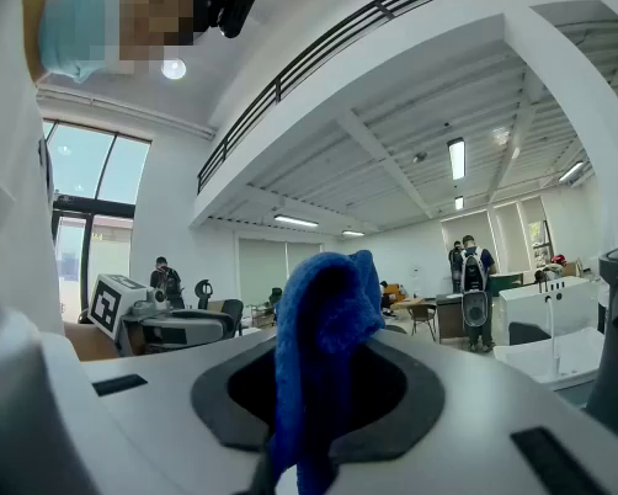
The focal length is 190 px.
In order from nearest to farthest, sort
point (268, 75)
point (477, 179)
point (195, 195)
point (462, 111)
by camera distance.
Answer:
point (462, 111)
point (268, 75)
point (477, 179)
point (195, 195)

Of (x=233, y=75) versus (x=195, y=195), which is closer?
(x=233, y=75)

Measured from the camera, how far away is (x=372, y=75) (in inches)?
35.75

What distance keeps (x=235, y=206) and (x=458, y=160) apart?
3.810m

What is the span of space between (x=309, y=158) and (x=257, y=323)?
4.052 metres

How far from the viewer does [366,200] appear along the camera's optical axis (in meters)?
3.721

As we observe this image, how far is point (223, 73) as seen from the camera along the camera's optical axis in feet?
7.795

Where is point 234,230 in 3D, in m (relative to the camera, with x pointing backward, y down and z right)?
(-4.499, -0.399, -1.871)

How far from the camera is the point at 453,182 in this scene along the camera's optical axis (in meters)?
3.035

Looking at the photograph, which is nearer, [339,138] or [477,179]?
[339,138]

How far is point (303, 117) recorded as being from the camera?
4.302ft

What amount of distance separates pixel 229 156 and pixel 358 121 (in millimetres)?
1759

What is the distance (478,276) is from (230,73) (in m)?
5.011

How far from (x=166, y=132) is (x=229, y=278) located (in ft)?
12.195

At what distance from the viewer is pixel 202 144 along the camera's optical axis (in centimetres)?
389.1

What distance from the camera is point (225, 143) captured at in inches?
114.54

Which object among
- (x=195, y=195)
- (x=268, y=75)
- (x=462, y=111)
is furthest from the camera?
(x=195, y=195)

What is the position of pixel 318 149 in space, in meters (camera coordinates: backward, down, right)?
(-2.112, -1.214, 0.104)

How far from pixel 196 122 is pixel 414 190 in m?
5.096

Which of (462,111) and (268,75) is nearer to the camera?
(462,111)

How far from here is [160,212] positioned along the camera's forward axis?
3.206 m

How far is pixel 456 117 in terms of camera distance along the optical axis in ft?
4.726

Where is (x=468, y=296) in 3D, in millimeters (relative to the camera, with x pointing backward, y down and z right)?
(-1806, 640, 1940)
